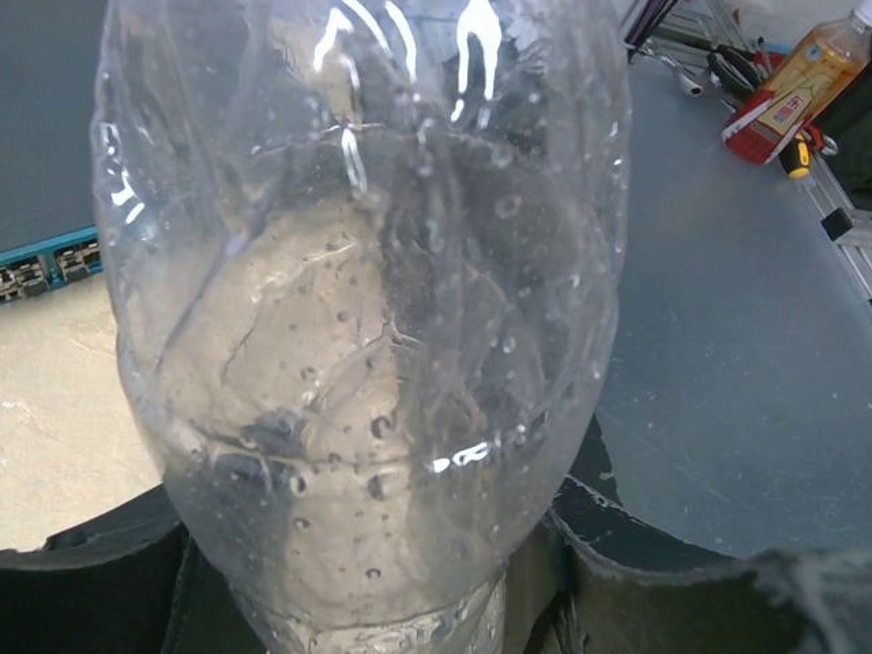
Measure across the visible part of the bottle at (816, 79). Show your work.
Physical size ~ 6.9 cm
Edges: (790, 53), (834, 97)
Apparent size = sqrt((834 - 790)**2 + (97 - 53)**2) = 62 px
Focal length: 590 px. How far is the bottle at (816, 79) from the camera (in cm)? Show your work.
Distance from the camera = focal length * physical size / apparent size = 590 * 6.9 / 62 = 65.7 cm
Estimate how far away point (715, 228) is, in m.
0.622
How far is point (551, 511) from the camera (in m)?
0.086
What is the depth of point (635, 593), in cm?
4.3
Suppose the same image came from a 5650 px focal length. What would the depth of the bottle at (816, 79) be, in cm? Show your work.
Distance from the camera = focal length * physical size / apparent size = 5650 * 6.9 / 62 = 628.8 cm
